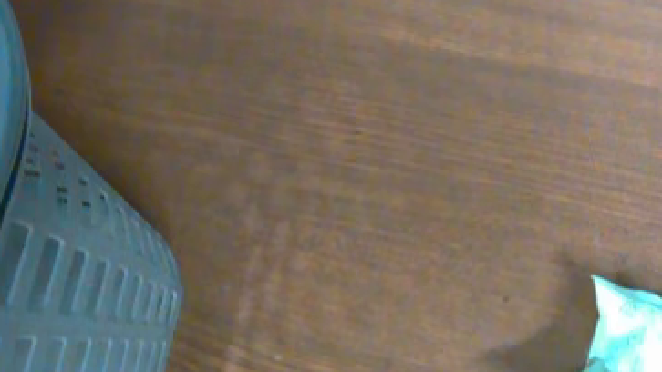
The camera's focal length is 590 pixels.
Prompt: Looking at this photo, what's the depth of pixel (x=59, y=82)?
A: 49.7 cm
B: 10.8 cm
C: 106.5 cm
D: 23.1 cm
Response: A

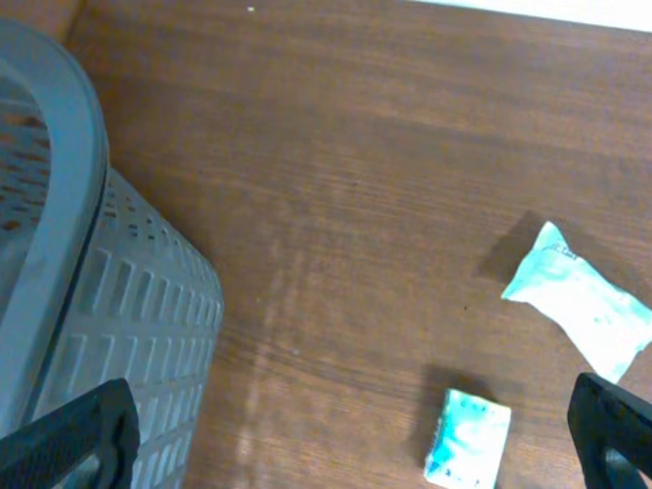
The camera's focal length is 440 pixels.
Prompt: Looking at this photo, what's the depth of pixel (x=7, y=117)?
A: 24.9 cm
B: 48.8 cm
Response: A

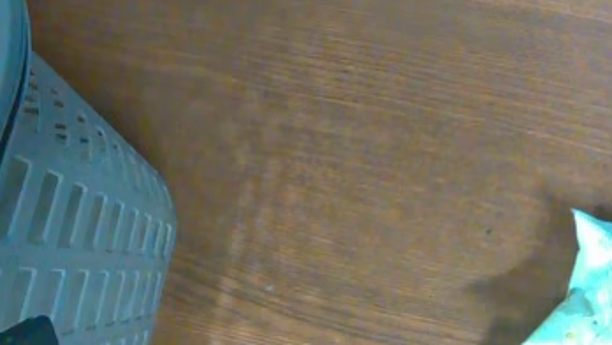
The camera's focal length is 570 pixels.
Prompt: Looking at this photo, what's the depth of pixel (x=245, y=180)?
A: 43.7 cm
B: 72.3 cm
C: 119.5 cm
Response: A

